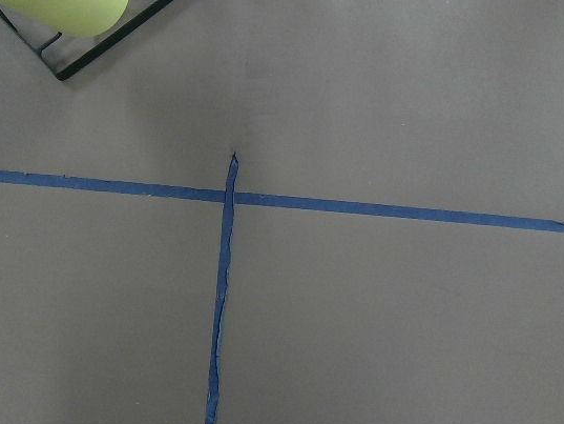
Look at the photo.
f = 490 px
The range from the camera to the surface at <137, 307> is 0.392 meters.
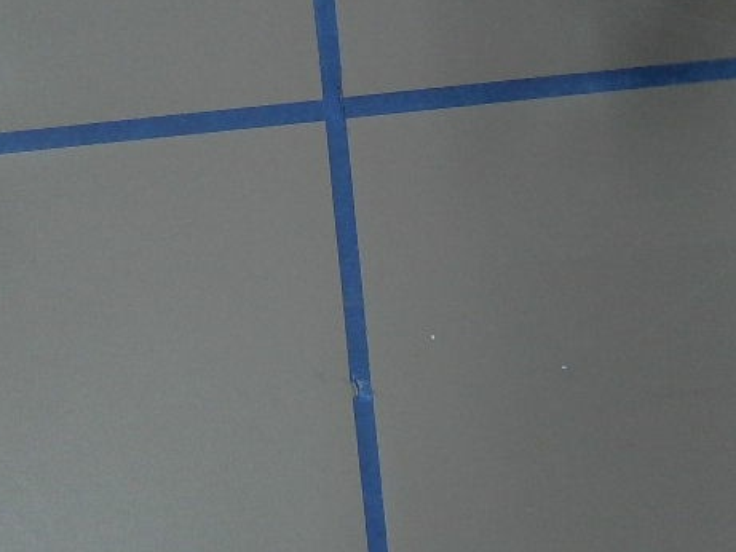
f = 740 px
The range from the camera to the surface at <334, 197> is 0.359 meters.
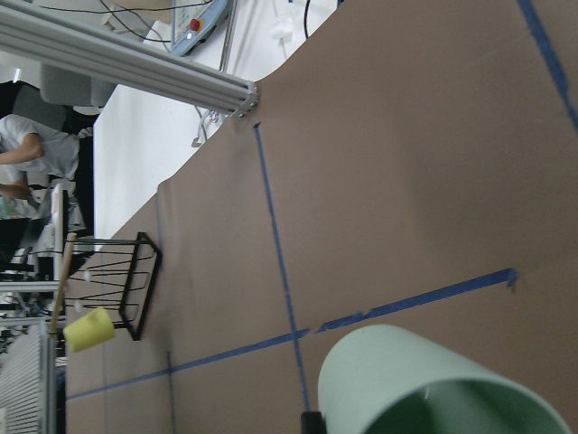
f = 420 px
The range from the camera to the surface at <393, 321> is 0.457 meters.
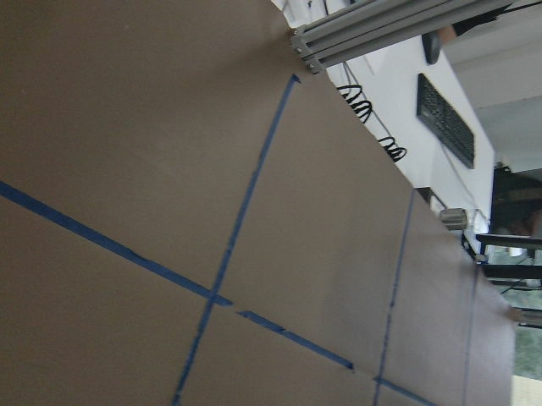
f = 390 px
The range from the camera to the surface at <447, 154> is 1.222 meters.
